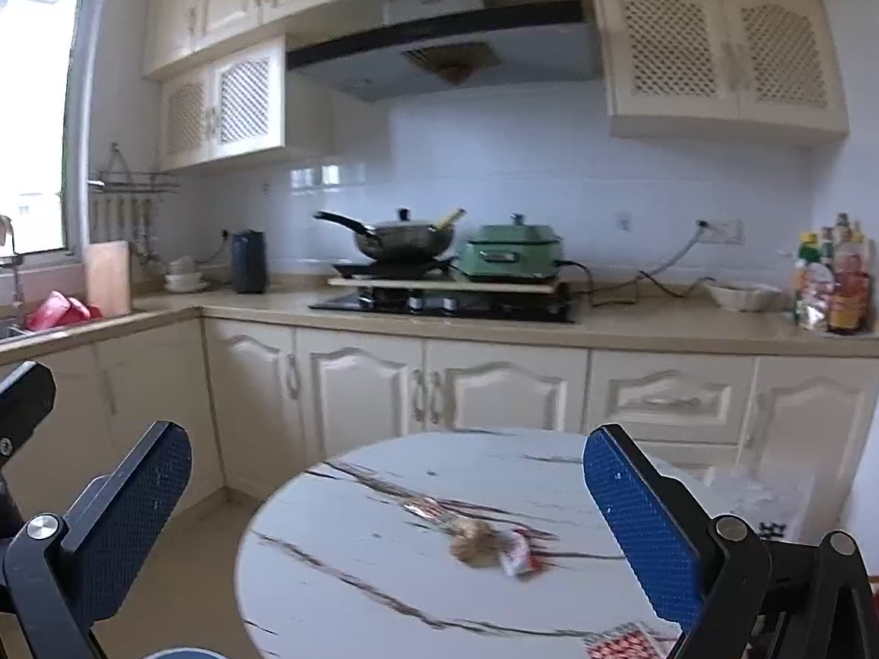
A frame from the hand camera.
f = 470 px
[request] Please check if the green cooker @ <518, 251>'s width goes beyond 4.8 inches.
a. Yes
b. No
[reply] a
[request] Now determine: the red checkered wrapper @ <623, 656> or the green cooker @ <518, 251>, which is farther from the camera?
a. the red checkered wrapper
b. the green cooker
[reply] b
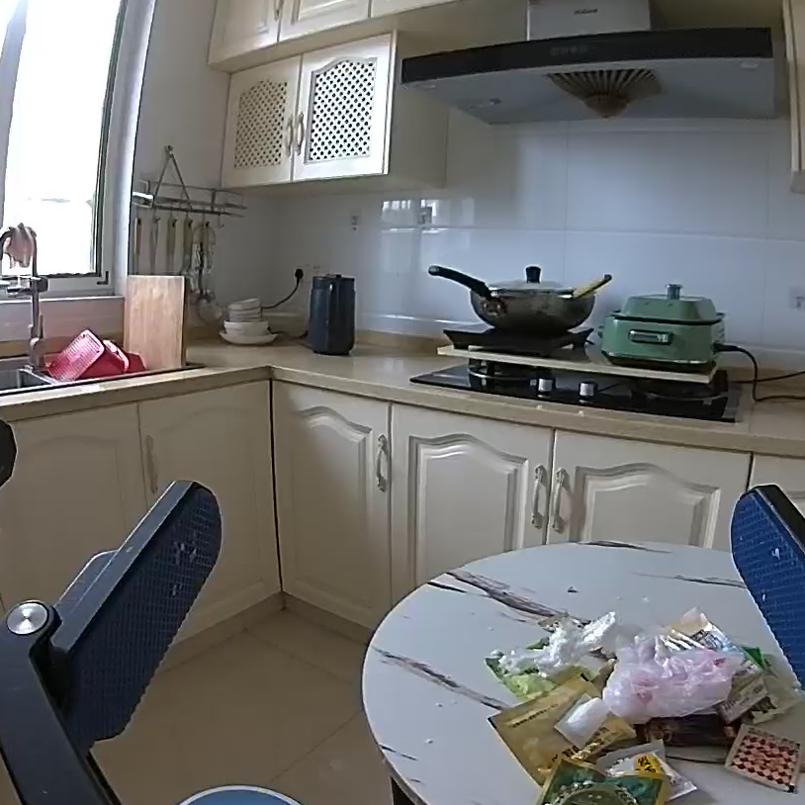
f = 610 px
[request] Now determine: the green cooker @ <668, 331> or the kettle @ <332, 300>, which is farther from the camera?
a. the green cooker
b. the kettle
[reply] b
